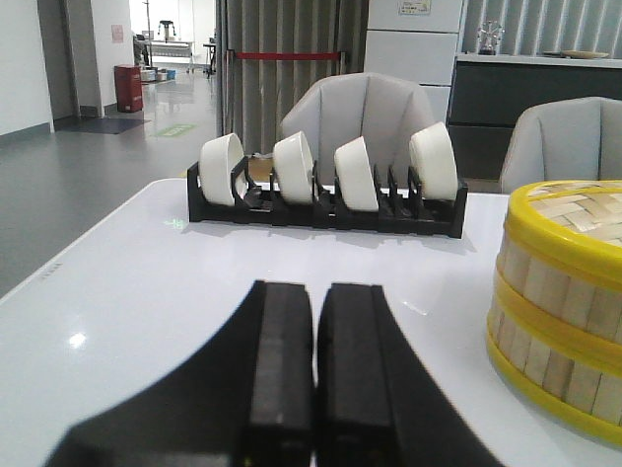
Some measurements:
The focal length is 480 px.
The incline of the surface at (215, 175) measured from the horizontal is 84 deg.
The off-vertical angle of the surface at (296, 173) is 3 deg.
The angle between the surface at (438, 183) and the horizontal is 71 deg.
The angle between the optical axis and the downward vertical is 68 deg.
